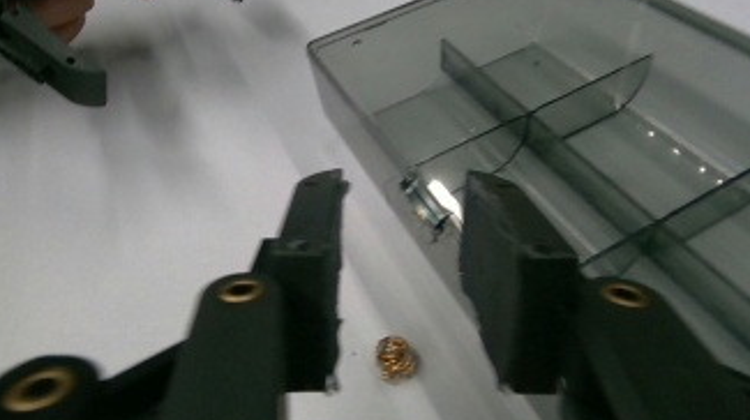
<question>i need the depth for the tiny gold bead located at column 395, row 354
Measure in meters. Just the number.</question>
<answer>0.151</answer>
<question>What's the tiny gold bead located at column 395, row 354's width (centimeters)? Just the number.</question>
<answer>1.3</answer>
